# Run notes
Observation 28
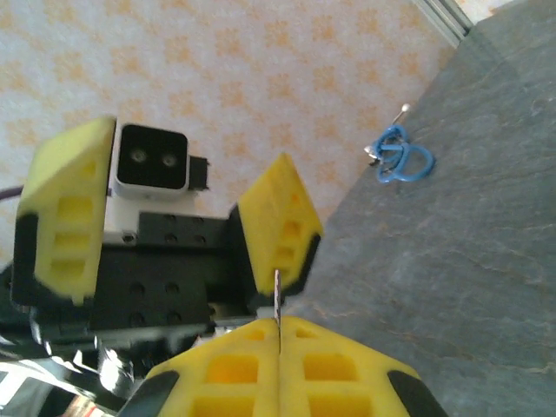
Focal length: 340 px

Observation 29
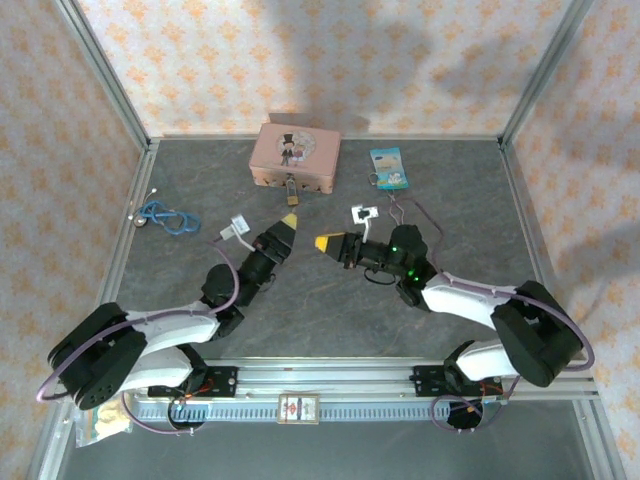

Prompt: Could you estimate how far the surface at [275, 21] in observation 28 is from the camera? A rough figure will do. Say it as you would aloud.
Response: Six hundred thirty-eight millimetres.

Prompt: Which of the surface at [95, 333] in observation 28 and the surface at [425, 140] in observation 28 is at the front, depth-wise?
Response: The surface at [95, 333] in observation 28.

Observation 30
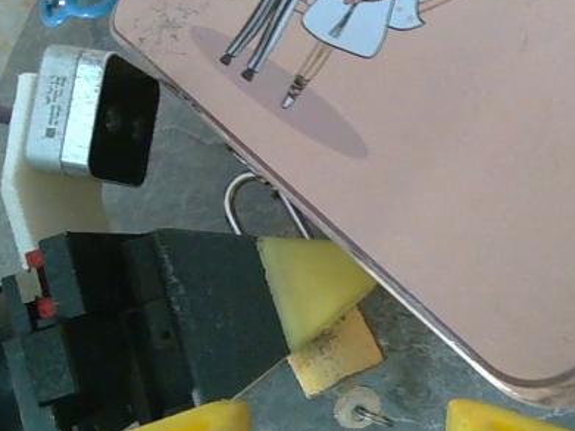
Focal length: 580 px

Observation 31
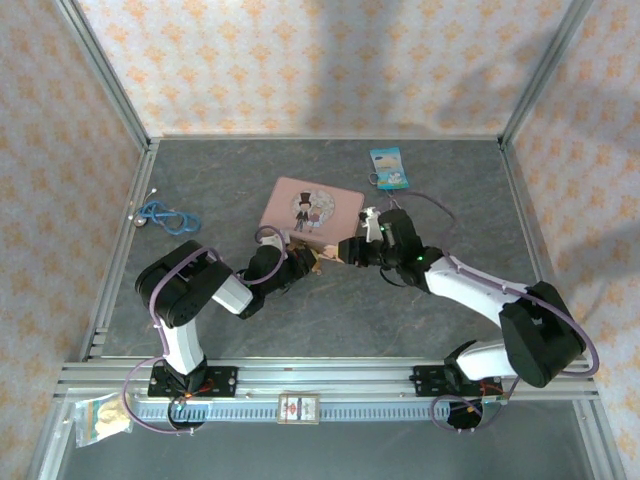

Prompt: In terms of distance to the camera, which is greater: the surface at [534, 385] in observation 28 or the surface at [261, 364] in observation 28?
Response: The surface at [534, 385] in observation 28.

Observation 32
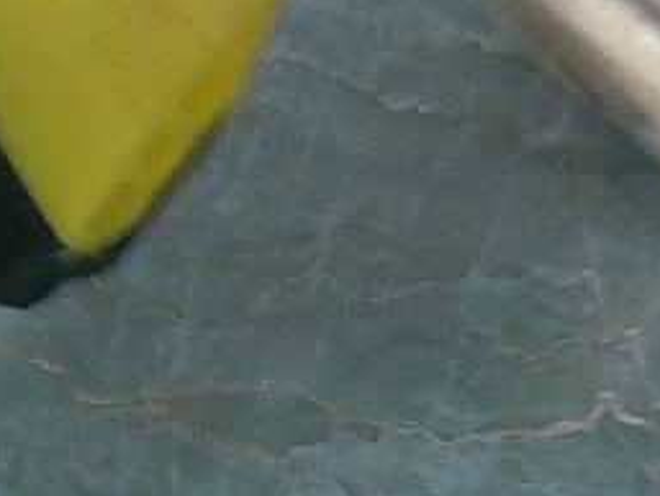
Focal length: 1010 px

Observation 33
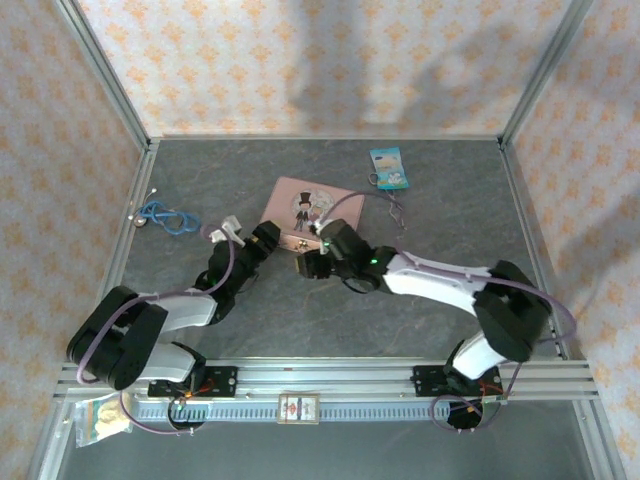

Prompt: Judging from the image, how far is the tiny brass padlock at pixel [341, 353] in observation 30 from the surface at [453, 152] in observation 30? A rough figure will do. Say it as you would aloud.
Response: Eighty-eight millimetres.

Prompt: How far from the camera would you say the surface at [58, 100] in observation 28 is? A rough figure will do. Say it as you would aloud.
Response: Five hundred ninety millimetres.

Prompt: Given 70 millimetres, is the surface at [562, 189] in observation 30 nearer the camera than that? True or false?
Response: False.

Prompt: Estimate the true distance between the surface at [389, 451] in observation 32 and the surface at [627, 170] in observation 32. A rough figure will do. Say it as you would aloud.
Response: Eighty-three millimetres.

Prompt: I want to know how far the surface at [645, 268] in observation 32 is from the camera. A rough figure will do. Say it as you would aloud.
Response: Two hundred eight millimetres.

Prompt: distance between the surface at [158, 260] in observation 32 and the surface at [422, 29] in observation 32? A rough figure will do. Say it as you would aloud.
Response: Ninety-five millimetres.

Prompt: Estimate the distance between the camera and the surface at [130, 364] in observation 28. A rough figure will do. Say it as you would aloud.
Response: One hundred eighty-two millimetres.

